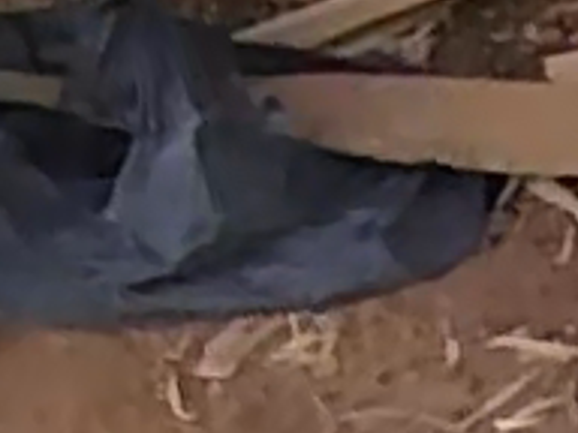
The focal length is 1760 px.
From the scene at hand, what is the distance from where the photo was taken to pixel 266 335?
0.755 metres

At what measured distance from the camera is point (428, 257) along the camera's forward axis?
781 millimetres

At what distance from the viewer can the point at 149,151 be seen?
2.445 ft

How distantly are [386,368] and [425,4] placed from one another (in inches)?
9.27

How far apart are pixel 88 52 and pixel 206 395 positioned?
0.186 meters

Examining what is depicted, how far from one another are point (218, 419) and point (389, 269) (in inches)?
4.10

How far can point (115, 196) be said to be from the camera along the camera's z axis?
29.28 inches

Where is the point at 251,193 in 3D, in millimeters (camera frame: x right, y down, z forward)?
(-15, -9, 740)

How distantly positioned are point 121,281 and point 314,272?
0.084m

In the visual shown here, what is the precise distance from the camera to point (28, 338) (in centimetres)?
77.6

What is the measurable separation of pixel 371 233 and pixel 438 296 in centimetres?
4.0

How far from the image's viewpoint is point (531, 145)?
77.5 centimetres

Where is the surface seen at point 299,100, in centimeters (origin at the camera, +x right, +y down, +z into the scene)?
(0.5, -5.2, 79.5)

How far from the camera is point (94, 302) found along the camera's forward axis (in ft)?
2.512

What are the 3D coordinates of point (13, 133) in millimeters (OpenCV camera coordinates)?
(-120, -36, 793)

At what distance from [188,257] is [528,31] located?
0.259 metres

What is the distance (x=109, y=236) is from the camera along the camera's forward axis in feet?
2.454

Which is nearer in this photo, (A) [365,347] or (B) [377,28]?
(A) [365,347]

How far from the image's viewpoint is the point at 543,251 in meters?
0.783
